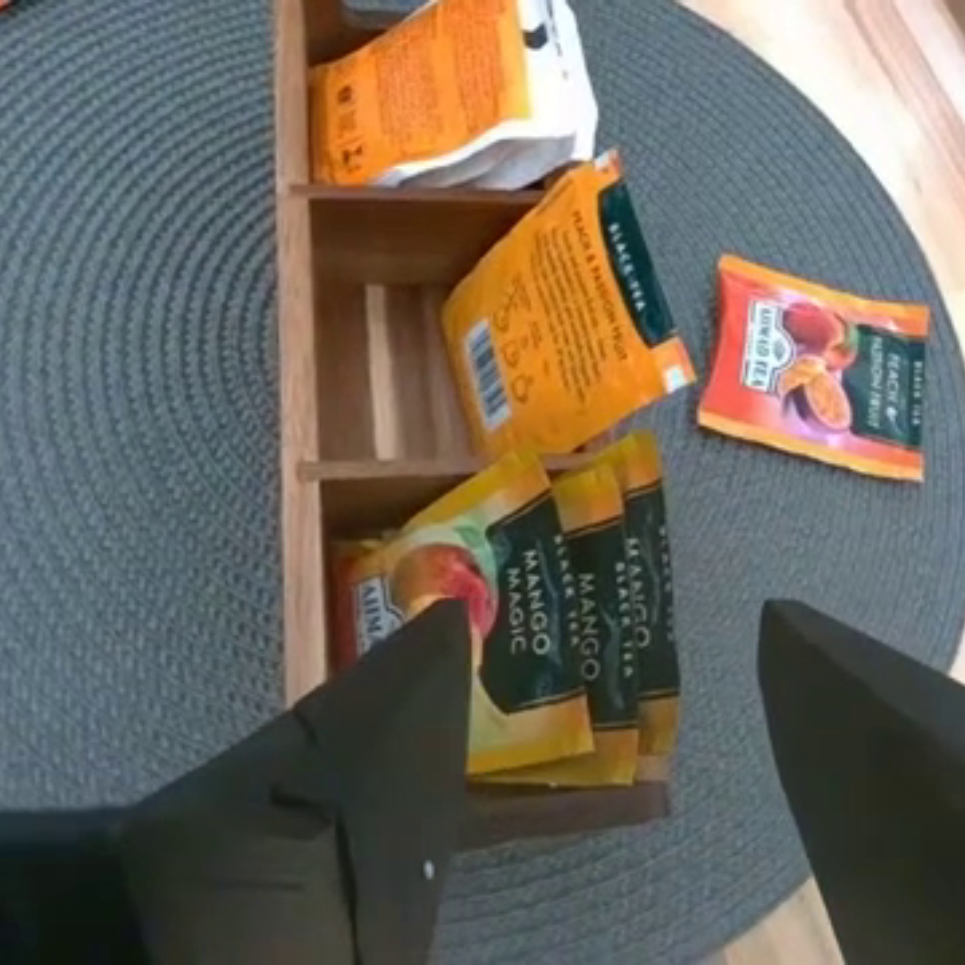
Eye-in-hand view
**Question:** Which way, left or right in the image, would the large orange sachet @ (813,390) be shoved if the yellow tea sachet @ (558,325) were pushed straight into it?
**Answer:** Right.

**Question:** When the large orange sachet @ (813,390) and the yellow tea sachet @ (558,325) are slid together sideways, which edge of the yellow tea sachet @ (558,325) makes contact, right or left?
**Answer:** Right.

